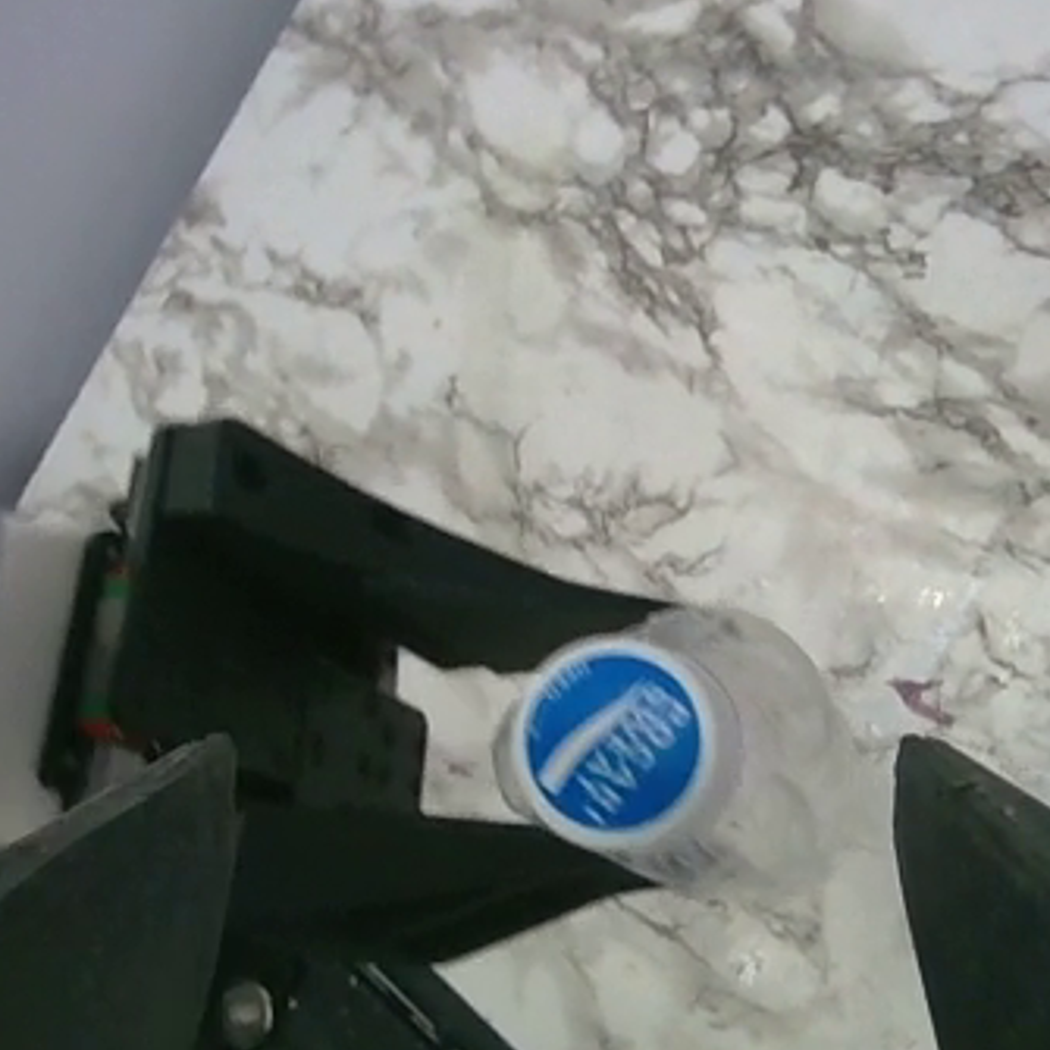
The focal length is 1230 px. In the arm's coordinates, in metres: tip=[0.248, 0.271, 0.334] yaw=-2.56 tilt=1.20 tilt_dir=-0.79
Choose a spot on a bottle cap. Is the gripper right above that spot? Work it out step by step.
Bottle cap: at (615, 763)
Going straight down, the gripper lands at: (630, 786)
Gap right in the image: about -0.001 m
Gap up in the image: about 0.003 m
Image right, in the arm's axes = (cos(yaw), sin(yaw)) = (cos(-2.56), sin(-2.56)) = (-0.836, -0.549)
Image up, in the arm's axes = (-sin(yaw), cos(yaw)) = (0.549, -0.836)
Move = gap right * image right + gap up * image up = -0.001 * (-0.836, -0.549) + 0.003 * (0.549, -0.836) = (0.002, -0.002) m
New position = tip + move = (0.248, 0.271) + (0.002, -0.002) = (0.250, 0.269) m
Length of the move = sqrt(0.002^2 + (-0.002)^2) = 0.003 m
Lined up (within 0.02 m)? 0.003 < 0.02, so yes
